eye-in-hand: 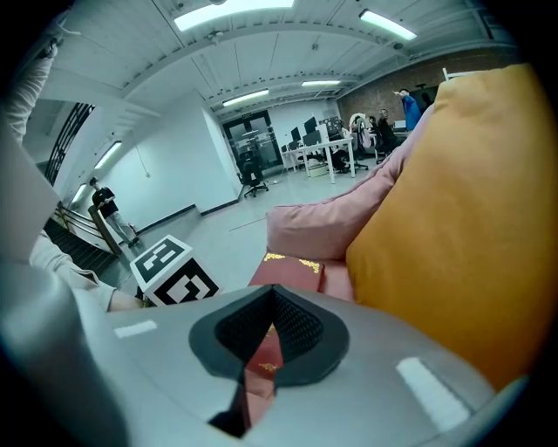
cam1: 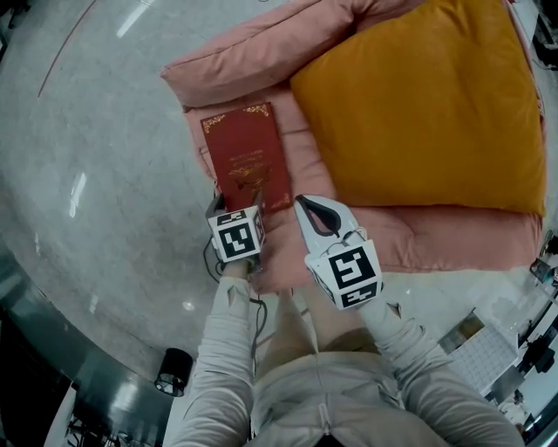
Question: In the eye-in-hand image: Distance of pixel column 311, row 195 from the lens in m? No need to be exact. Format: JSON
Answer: {"answer_m": 2.1}

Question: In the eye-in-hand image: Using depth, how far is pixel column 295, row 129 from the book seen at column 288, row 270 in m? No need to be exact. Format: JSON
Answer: {"answer_m": 3.8}

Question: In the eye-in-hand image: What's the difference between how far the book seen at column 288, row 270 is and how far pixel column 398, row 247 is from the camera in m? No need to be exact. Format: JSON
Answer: {"answer_m": 0.2}

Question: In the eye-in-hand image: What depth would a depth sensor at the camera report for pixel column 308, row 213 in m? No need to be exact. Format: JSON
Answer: {"answer_m": 0.4}

